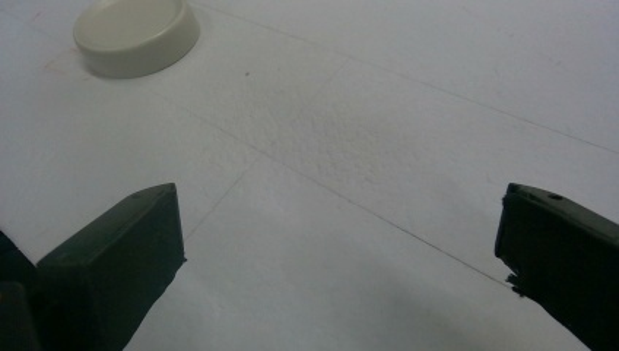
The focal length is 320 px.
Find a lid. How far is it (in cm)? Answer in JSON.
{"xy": [136, 35], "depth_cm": 21.2}
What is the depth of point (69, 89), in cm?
21.7
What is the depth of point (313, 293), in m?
0.14
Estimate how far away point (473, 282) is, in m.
0.13
